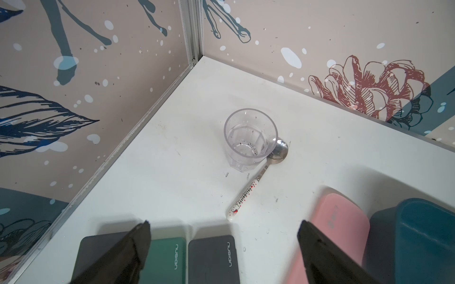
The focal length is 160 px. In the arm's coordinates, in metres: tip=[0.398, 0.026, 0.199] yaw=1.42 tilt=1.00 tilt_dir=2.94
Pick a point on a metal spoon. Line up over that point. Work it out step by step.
Metal spoon: at (278, 154)
Spot straight below the gripper: (216, 234)
Error right in the picture ≈ 0.116 m
Error up in the picture ≈ 0.125 m
Picture right, in the arm's axes = (cos(yaw), sin(yaw)) = (cos(1.42), sin(1.42)) = (0.150, 0.989)
Picture up, in the arm's axes = (-sin(yaw), cos(yaw)) = (-0.989, 0.150)
Move = error right × picture right + error up × picture up = 0.116 × (0.150, 0.989) + 0.125 × (-0.989, 0.150) = (-0.106, 0.133) m
New position = tip + move = (0.398, 0.026) + (-0.106, 0.133) = (0.292, 0.159) m
Length of the move = √((-0.106)² + 0.133²) = 0.170 m
Lined up to begin with (within 0.02 m)? 0.170 ≥ 0.02, so no
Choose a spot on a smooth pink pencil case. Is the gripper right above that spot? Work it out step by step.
Smooth pink pencil case: at (338, 218)
Spot straight below the gripper: (216, 234)
Error right in the picture ≈ 0.199 m
Error up in the picture ≈ 0.021 m
Picture right, in the arm's axes = (cos(yaw), sin(yaw)) = (cos(1.42), sin(1.42)) = (0.150, 0.989)
Picture up, in the arm's axes = (-sin(yaw), cos(yaw)) = (-0.989, 0.150)
Move = error right × picture right + error up × picture up = 0.199 × (0.150, 0.989) + 0.021 × (-0.989, 0.150) = (0.009, 0.200) m
New position = tip + move = (0.398, 0.026) + (0.009, 0.200) = (0.407, 0.226) m
Length of the move = √(0.009² + 0.200²) = 0.200 m
Lined up (within 0.02 m)? 0.200 ≥ 0.02, so no
